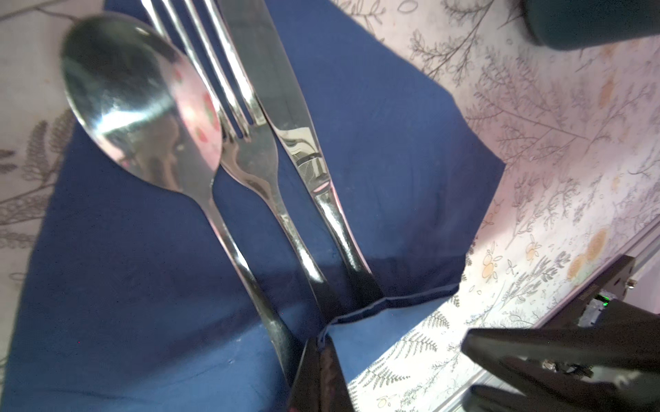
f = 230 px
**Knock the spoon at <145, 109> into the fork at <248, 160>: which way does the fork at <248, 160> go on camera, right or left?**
right

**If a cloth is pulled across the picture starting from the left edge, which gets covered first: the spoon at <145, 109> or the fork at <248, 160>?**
the spoon

